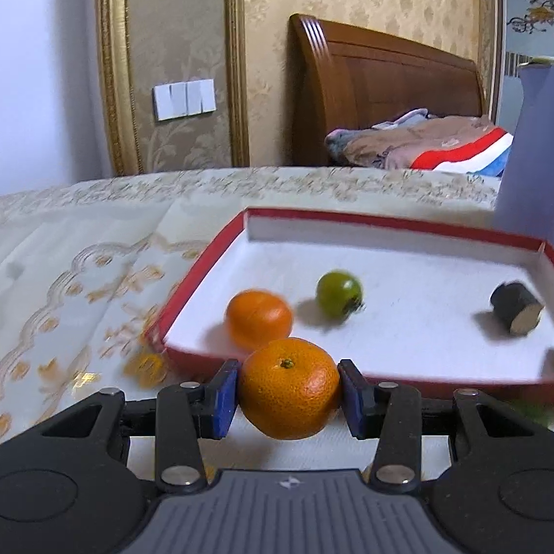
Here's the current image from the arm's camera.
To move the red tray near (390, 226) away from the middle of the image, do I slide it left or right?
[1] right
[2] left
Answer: [1]
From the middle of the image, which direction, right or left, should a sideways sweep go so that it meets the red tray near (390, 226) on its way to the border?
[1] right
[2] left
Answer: [1]
